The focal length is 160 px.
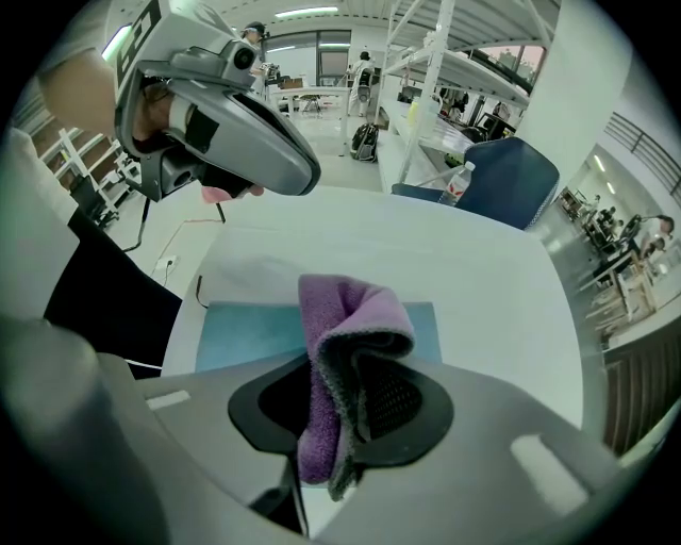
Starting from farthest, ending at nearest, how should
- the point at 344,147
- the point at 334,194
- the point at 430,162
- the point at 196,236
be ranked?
the point at 344,147
the point at 430,162
the point at 196,236
the point at 334,194

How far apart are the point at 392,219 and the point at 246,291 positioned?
192mm

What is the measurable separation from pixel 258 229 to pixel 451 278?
0.24m

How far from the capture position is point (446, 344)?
0.13m

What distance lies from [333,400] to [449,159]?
1.80m

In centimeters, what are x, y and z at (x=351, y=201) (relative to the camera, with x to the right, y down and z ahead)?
(1.4, -9.5, 21.8)

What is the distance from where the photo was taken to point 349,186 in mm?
1394

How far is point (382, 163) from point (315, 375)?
1646 mm

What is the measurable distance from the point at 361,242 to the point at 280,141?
130 millimetres

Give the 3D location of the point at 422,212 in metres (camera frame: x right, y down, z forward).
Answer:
(0.121, -0.084, 0.218)

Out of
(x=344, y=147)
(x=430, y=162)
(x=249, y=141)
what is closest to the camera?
(x=249, y=141)

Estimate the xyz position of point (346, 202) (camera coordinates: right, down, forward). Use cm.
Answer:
(0.6, -9.2, 21.6)

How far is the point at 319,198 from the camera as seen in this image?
0.22 meters

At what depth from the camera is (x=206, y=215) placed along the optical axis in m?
1.10

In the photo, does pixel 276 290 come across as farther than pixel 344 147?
No

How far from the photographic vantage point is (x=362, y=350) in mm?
88

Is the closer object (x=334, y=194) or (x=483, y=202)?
(x=334, y=194)

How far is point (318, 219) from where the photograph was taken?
195 millimetres

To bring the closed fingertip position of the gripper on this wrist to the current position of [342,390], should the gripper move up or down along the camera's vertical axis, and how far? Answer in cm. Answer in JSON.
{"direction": "down", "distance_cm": 2.0}

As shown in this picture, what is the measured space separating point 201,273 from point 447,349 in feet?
0.88

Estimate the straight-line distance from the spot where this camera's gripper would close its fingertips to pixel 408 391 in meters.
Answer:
0.06

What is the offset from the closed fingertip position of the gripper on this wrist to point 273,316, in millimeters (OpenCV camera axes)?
(-52, -11, 23)

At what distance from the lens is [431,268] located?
0.17 metres

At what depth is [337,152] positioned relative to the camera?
5.754ft

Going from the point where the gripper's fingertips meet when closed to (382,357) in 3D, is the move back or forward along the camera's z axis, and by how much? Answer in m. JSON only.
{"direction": "back", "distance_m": 0.024}

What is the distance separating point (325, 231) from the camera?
0.608 ft

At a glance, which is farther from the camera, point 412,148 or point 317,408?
point 412,148
